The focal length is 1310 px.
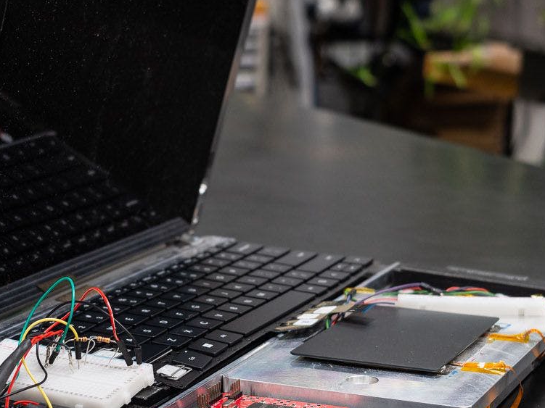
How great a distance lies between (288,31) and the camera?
4493 millimetres

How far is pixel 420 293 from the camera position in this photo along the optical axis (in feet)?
3.19

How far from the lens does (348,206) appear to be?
139 cm

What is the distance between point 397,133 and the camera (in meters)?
1.88

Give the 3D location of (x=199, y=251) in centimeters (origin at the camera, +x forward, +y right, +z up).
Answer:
(107, -6, -4)

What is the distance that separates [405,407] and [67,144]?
1.00 ft

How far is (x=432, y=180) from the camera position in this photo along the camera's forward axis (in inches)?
61.7

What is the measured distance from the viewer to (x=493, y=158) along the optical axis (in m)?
1.73

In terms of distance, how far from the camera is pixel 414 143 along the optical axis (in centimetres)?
182

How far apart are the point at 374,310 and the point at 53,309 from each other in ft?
0.70

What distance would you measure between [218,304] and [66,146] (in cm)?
15

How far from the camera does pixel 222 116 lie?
1.12 meters

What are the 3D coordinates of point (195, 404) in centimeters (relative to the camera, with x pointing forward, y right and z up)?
(72, -4, -11)

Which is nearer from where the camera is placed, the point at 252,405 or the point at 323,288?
the point at 252,405

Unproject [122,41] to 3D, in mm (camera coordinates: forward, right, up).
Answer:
(919, -106, 115)

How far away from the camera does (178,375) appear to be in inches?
28.8

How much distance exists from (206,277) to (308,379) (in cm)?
24

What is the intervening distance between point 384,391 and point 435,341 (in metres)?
0.09

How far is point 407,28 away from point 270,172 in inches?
110
